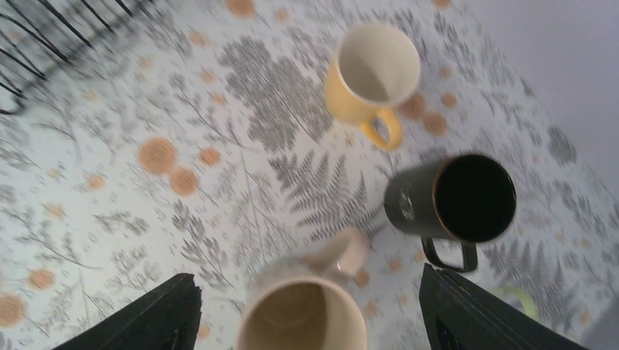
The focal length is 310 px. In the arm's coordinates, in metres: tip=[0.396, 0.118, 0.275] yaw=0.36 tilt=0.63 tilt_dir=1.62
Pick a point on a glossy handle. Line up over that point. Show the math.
Glossy handle: at (385, 114)
Where the gripper would land: (270, 244)
Error right in the image: about 0.098 m
Error up in the image: about 0.119 m
Image right, in the arm's axes = (cos(yaw), sin(yaw)) = (cos(0.36), sin(0.36)) = (0.936, 0.352)
Image up, in the arm's axes = (-sin(yaw), cos(yaw)) = (-0.352, 0.936)
Move = error right * image right + error up * image up = 0.098 * (0.936, 0.352) + 0.119 * (-0.352, 0.936) = (0.050, 0.146) m
Goal = tip + move = (0.396, 0.118) + (0.050, 0.146) = (0.446, 0.264) m
Length of the move = sqrt(0.050^2 + 0.146^2) = 0.154 m
Lined up before moving (within 0.02 m)? 0.154 >= 0.02, so no
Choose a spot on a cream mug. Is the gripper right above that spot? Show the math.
Cream mug: at (301, 313)
Where the gripper would land: (270, 244)
Error right in the image: about 0.034 m
Error up in the image: about -0.074 m
Image right, in the arm's axes = (cos(yaw), sin(yaw)) = (cos(0.36), sin(0.36)) = (0.936, 0.352)
Image up, in the arm's axes = (-sin(yaw), cos(yaw)) = (-0.352, 0.936)
Move = error right * image right + error up * image up = 0.034 * (0.936, 0.352) + (-0.074) * (-0.352, 0.936) = (0.058, -0.057) m
Goal = tip + move = (0.396, 0.118) + (0.058, -0.057) = (0.454, 0.061) m
Length of the move = sqrt(0.058^2 + (-0.057)^2) = 0.081 m
Lined up (within 0.02 m)? 0.081 >= 0.02, so no
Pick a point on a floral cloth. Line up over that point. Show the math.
Floral cloth: at (183, 167)
Where the gripper would land: (270, 244)
Error right in the image: about -0.095 m
Error up in the image: about 0.084 m
Image right, in the arm's axes = (cos(yaw), sin(yaw)) = (cos(0.36), sin(0.36)) = (0.936, 0.352)
Image up, in the arm's axes = (-sin(yaw), cos(yaw)) = (-0.352, 0.936)
Move = error right * image right + error up * image up = -0.095 * (0.936, 0.352) + 0.084 * (-0.352, 0.936) = (-0.118, 0.045) m
Goal = tip + move = (0.396, 0.118) + (-0.118, 0.045) = (0.278, 0.163) m
Length of the move = sqrt((-0.118)^2 + 0.045^2) = 0.126 m
Lined up before moving (within 0.02 m)? 0.126 >= 0.02, so no
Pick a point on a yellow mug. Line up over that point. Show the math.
Yellow mug: at (374, 69)
Where the gripper would land: (270, 244)
Error right in the image: about 0.107 m
Error up in the image: about 0.186 m
Image right, in the arm's axes = (cos(yaw), sin(yaw)) = (cos(0.36), sin(0.36)) = (0.936, 0.352)
Image up, in the arm's axes = (-sin(yaw), cos(yaw)) = (-0.352, 0.936)
Move = error right * image right + error up * image up = 0.107 * (0.936, 0.352) + 0.186 * (-0.352, 0.936) = (0.035, 0.212) m
Goal = tip + move = (0.396, 0.118) + (0.035, 0.212) = (0.431, 0.330) m
Length of the move = sqrt(0.035^2 + 0.212^2) = 0.215 m
Lined up before moving (within 0.02 m)? 0.215 >= 0.02, so no
